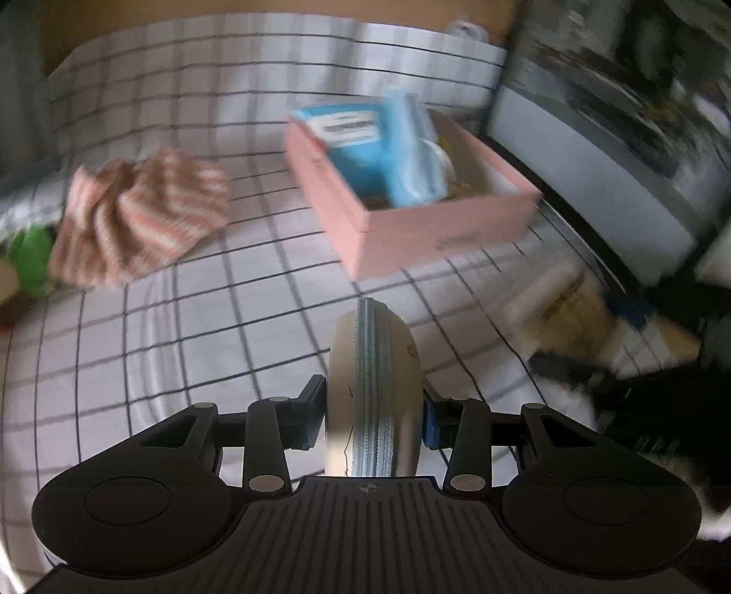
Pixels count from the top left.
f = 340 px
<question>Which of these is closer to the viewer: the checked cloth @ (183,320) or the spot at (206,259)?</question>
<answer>The checked cloth @ (183,320)</answer>
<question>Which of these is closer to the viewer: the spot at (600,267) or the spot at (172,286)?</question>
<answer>The spot at (172,286)</answer>
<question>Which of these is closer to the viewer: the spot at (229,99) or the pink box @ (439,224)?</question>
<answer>The pink box @ (439,224)</answer>
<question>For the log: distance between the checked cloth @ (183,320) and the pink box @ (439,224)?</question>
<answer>21 centimeters</answer>
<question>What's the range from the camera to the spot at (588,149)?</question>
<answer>31 centimeters</answer>
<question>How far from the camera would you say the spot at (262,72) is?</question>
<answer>32 centimeters</answer>
